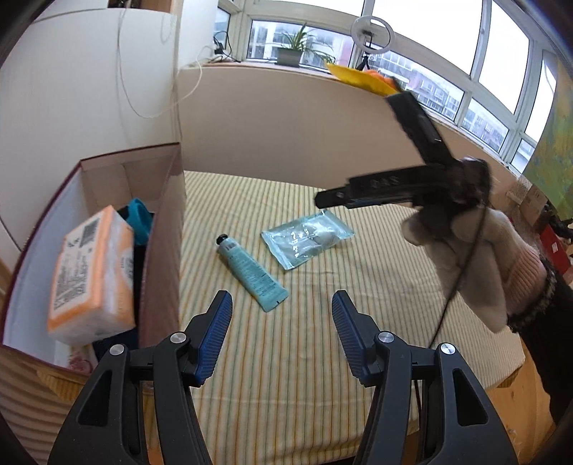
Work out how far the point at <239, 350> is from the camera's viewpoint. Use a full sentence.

In this image, the depth of the point at <239, 350> is roughly 200 mm.

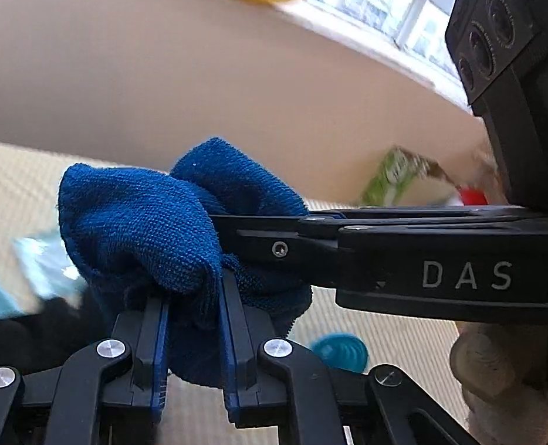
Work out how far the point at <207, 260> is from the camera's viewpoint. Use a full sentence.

In this image, the depth of the point at <207, 260> is roughly 105 mm.

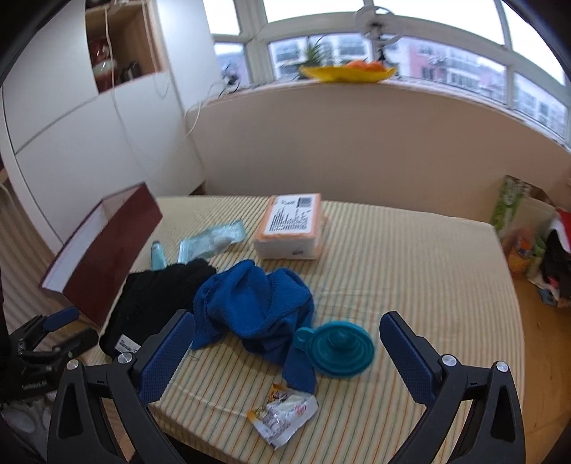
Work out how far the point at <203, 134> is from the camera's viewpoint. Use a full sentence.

In this image, the depth of the point at <203, 134> is roughly 704 mm.

